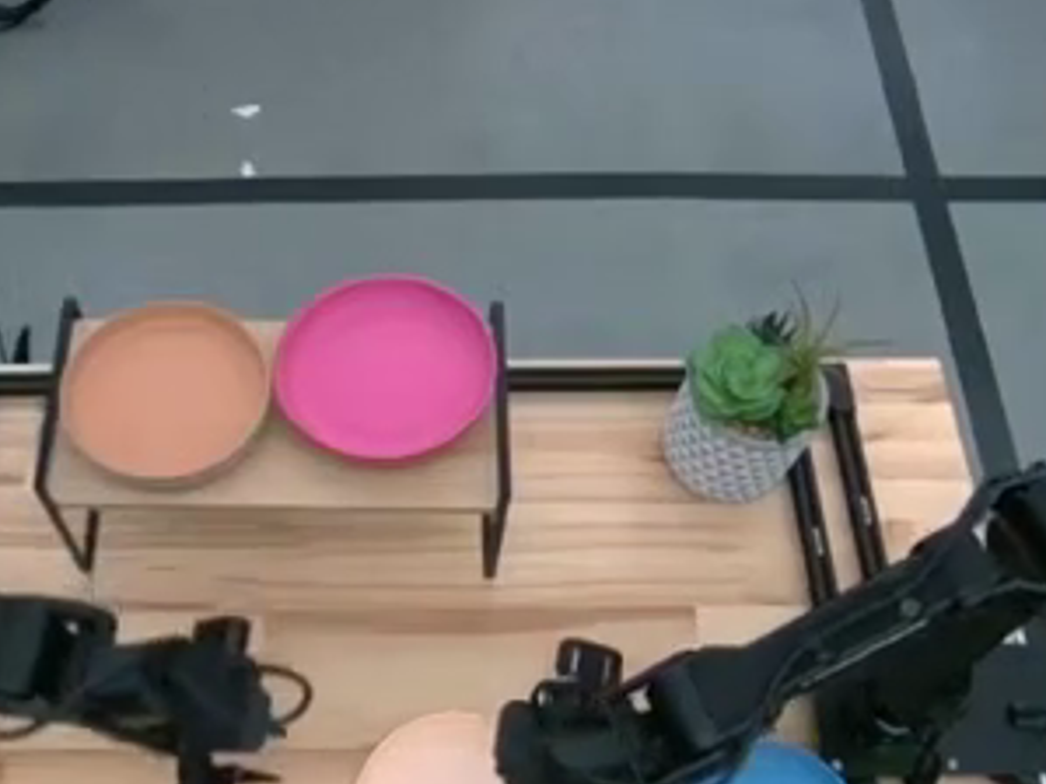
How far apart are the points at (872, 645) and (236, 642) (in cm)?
45.3
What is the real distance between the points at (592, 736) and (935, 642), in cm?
29.0
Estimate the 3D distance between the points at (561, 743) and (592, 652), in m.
0.156
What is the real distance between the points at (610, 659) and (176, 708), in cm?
37.4
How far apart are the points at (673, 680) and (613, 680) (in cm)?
17.0
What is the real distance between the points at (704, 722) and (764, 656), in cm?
5.8
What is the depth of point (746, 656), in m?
0.725
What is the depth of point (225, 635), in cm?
87.0
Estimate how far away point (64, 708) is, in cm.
74.4
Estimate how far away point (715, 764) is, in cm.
72.8
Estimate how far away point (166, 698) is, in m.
0.723
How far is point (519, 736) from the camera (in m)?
0.853
